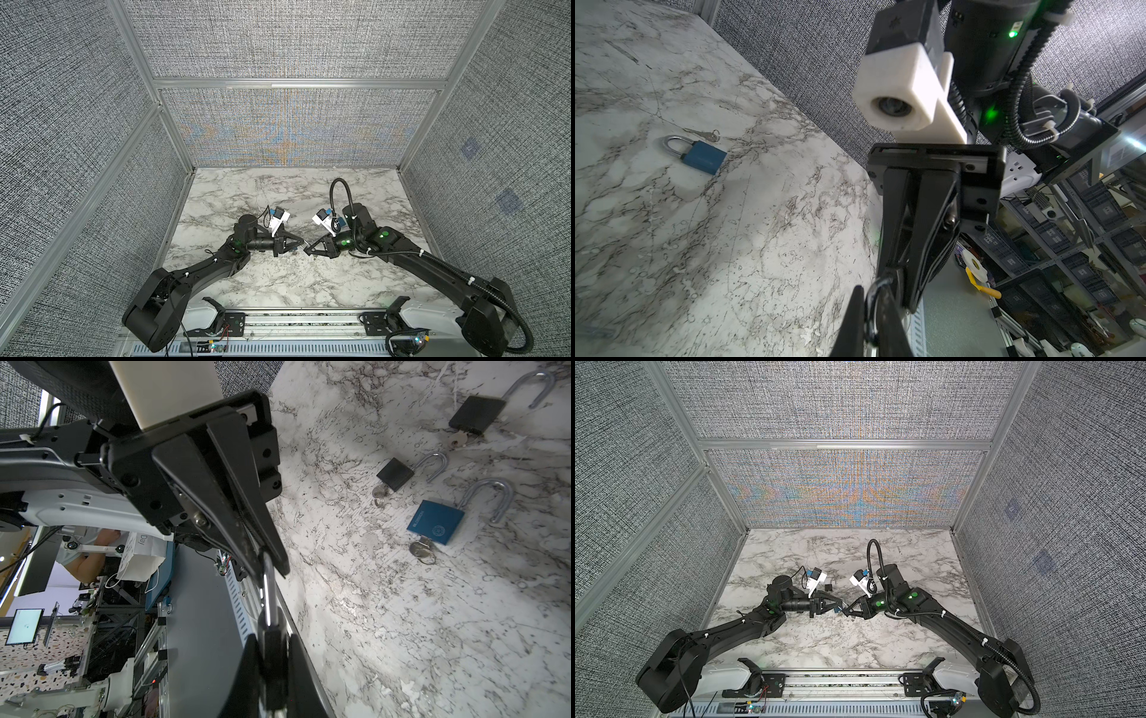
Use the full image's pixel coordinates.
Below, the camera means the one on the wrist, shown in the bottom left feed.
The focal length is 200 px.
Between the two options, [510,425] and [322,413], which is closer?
[510,425]

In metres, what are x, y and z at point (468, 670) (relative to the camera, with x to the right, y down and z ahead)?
(0.168, 0.113, 0.175)

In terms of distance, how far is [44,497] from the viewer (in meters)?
0.281

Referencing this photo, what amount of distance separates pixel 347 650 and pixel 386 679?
4.8cm

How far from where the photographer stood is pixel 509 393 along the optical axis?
19.5 centimetres

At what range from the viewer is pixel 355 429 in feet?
1.032

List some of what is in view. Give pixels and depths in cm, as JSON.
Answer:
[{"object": "black padlock", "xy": [274, 658], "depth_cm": 7.5}]

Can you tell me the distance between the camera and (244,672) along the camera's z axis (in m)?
0.069

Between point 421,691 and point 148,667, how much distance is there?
2.649 ft

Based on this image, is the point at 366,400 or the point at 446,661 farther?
the point at 366,400

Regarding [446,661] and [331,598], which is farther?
[331,598]

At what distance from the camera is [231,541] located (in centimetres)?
8.6

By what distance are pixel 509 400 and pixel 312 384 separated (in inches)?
12.53

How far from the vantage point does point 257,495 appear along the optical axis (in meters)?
0.092

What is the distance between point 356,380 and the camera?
0.335m

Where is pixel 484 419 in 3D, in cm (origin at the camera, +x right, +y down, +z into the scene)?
(20.4, -10.3, 19.6)

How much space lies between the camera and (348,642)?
25.2 cm

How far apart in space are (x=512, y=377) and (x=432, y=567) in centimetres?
19.0
